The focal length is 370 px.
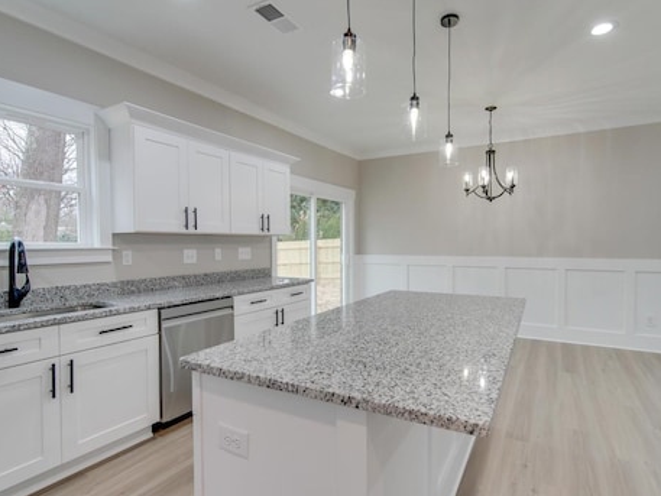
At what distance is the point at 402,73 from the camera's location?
313cm

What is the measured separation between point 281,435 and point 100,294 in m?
2.23

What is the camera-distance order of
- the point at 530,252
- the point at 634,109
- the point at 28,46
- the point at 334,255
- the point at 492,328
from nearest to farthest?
the point at 492,328
the point at 28,46
the point at 634,109
the point at 530,252
the point at 334,255

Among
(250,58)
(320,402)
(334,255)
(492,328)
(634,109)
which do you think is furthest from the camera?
(334,255)

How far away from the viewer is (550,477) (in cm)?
191

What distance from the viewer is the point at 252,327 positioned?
3.18 m

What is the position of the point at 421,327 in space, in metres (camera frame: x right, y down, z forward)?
(0.44, 0.38, 1.69)

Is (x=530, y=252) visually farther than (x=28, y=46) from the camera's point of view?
Yes

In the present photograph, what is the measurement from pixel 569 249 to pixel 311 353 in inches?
169

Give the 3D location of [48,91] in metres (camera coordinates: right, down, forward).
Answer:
(-1.81, -1.01, 2.58)

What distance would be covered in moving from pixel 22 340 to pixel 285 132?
3.27 meters

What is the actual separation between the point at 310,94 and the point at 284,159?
0.71 m

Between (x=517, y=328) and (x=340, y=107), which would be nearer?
(x=517, y=328)

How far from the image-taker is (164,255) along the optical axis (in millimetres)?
3207

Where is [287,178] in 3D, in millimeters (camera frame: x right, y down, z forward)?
(-443, -747, 4042)

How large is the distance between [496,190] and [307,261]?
2.74 metres

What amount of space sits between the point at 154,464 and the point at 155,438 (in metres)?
0.31

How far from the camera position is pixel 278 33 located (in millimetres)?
2650

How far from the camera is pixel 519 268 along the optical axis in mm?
4611

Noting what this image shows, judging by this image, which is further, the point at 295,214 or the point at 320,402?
the point at 295,214

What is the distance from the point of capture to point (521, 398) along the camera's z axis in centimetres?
290

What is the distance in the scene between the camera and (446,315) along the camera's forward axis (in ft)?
6.34

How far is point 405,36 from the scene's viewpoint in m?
2.58
